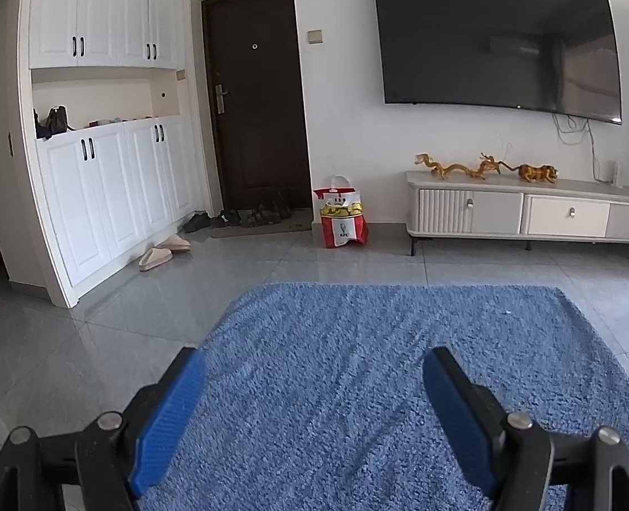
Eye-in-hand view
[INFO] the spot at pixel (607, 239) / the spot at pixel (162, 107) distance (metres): 3.35
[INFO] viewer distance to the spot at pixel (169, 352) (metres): 1.24
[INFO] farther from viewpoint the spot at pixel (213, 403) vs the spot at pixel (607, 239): spot at pixel (607, 239)
